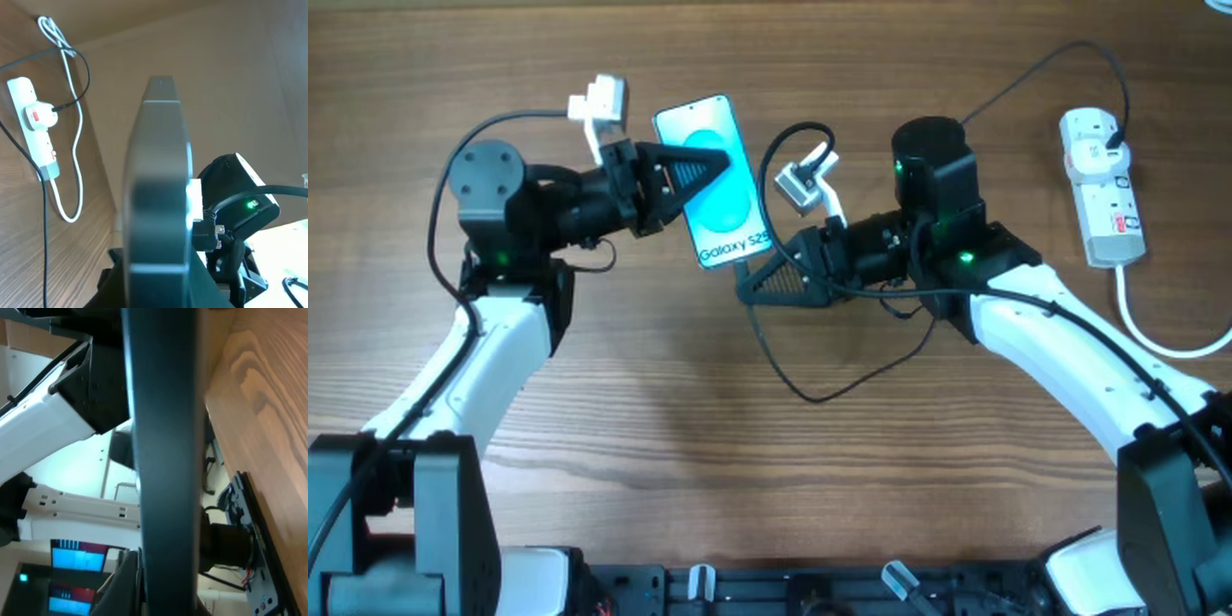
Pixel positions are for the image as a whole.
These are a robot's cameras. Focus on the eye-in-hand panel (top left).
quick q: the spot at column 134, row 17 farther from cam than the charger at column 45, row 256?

Yes.

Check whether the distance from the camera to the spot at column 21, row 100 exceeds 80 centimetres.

No.

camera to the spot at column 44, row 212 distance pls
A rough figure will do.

The spot at column 44, row 212 sits about 53 centimetres away.

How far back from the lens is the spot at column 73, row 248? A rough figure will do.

It's 61 centimetres away.

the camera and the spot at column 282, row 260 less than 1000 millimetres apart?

No.

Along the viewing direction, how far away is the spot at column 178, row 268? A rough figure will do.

Roughly 6 centimetres from the viewpoint.

